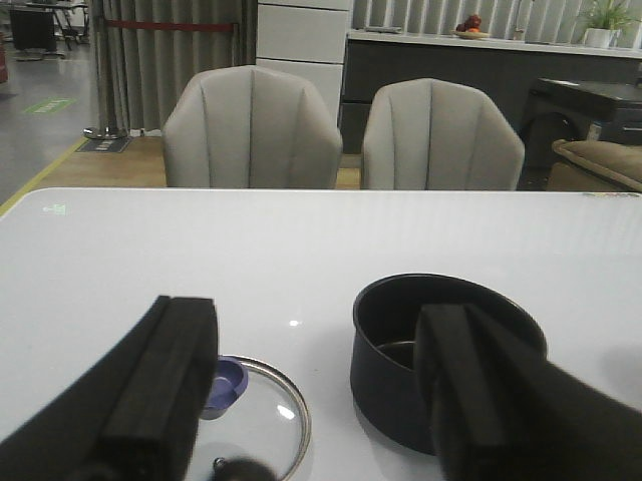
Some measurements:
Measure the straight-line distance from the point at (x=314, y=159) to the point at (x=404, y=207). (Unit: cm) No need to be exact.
41 cm
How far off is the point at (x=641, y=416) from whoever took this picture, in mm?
75 mm
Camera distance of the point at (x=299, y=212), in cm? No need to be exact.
86 cm
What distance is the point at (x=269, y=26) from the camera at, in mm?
2564 mm
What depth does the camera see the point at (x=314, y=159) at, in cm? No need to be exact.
127 cm
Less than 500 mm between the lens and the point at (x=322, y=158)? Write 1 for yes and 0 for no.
0
